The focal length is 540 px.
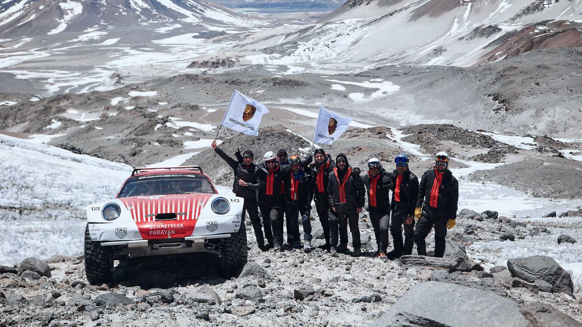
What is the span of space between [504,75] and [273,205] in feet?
139

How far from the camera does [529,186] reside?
18516mm

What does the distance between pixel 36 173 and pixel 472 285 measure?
12294mm

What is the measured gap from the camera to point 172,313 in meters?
5.16

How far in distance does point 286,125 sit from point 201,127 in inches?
234

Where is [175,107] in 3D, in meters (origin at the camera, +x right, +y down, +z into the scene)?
(-9.70, -4.73, 45.25)

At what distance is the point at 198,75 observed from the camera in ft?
204

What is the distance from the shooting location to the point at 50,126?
42.5m

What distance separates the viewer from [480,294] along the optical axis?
377 cm

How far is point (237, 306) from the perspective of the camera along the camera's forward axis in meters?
5.56

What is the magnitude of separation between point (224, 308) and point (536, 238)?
6072mm

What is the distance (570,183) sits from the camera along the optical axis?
17828 millimetres

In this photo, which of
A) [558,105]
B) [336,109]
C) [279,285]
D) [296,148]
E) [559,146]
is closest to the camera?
[279,285]

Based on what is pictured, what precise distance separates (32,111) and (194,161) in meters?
28.3

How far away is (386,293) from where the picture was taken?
6004mm

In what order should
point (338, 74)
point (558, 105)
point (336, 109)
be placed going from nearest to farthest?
point (558, 105) → point (336, 109) → point (338, 74)

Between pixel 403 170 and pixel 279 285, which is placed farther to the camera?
pixel 403 170

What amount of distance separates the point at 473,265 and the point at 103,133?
35224mm

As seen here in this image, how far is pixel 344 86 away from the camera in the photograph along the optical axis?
56062 millimetres

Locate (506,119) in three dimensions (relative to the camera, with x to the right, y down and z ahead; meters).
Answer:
(15.53, -3.16, 39.06)

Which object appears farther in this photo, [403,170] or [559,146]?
[559,146]

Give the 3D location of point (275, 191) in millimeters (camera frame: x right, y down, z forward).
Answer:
(-261, 455, 8875)

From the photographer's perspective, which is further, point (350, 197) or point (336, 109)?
point (336, 109)
